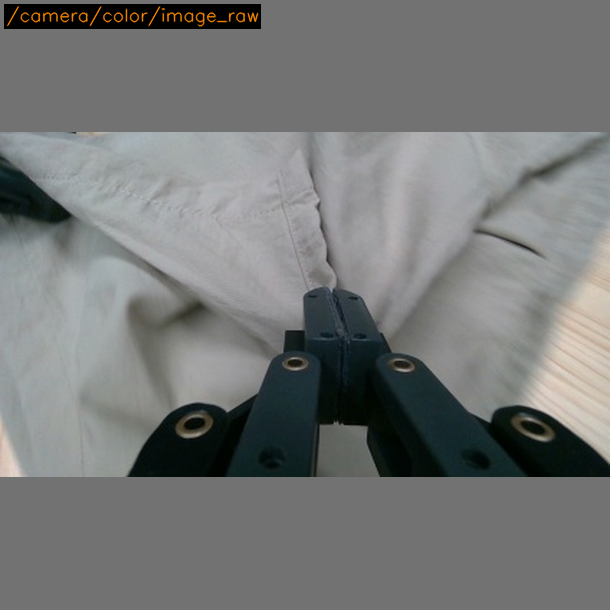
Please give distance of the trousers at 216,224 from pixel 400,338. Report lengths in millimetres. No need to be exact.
122 millimetres.
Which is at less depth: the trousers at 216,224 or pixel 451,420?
Pixel 451,420.
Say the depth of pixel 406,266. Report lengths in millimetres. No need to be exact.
163 millimetres.
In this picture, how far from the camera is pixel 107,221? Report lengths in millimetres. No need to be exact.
181 millimetres.
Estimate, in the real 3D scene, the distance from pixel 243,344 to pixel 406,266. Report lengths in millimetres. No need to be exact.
93 millimetres.
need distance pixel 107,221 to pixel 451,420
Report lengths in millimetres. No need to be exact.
201 millimetres.
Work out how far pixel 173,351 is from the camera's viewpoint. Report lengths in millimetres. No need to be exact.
160 millimetres.
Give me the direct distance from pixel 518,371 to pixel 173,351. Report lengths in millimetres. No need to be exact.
154 millimetres.
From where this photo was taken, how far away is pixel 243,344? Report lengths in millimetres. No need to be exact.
156 millimetres.
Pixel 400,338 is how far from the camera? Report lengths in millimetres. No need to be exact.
140 millimetres.
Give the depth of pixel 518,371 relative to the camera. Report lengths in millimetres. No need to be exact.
117 millimetres.
